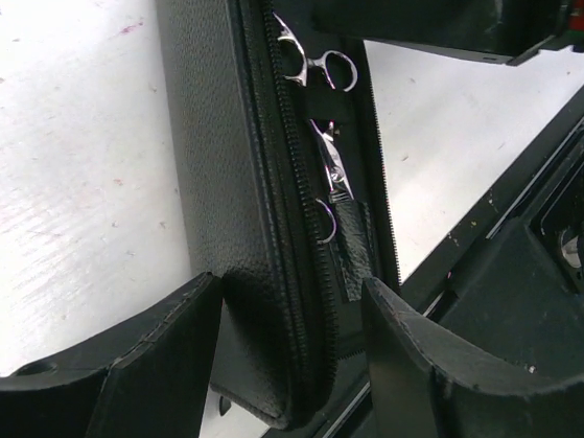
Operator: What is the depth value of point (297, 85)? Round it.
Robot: 10 inches
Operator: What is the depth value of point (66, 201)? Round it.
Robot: 8 inches
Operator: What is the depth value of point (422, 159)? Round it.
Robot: 12 inches
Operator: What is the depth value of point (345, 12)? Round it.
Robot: 7 inches
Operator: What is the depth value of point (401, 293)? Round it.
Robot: 10 inches
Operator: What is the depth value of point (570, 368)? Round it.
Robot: 12 inches
